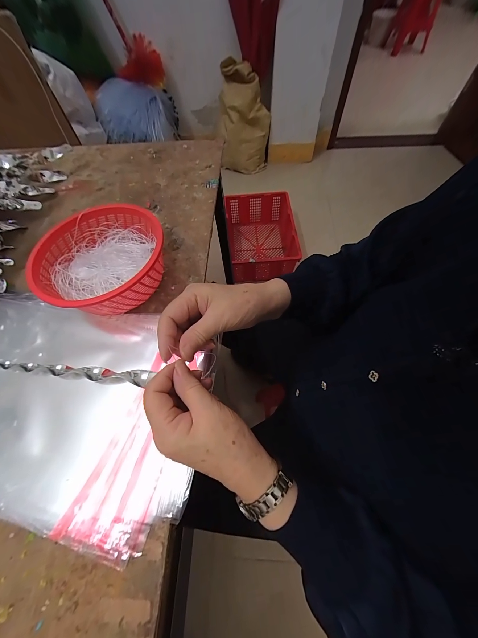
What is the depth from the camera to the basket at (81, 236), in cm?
34.6
